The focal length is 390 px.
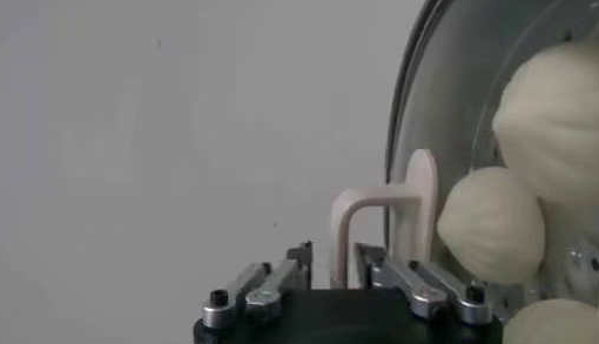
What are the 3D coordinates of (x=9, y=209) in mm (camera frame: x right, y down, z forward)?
(-360, 46, 491)

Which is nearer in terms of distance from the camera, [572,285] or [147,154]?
[572,285]

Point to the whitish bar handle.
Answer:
(384, 194)

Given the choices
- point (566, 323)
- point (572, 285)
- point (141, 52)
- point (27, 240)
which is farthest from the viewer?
point (27, 240)

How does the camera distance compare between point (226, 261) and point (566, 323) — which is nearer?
point (566, 323)

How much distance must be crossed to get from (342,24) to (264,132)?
0.528 feet

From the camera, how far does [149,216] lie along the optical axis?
49.1 cm

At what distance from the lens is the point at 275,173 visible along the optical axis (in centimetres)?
48.3

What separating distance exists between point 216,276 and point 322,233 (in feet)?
0.480

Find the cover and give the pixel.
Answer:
(452, 72)

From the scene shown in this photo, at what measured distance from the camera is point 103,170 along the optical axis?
484 mm

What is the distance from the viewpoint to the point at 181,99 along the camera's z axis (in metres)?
0.470

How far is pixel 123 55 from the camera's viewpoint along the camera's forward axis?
1.524 ft

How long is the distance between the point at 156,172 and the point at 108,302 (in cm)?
18.2

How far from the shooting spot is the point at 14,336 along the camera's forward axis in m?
0.514

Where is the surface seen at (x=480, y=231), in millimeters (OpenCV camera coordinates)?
(113, 37, 235)

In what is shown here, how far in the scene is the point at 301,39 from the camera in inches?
18.15

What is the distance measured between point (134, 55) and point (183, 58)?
0.059m

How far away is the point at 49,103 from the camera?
1.554 ft
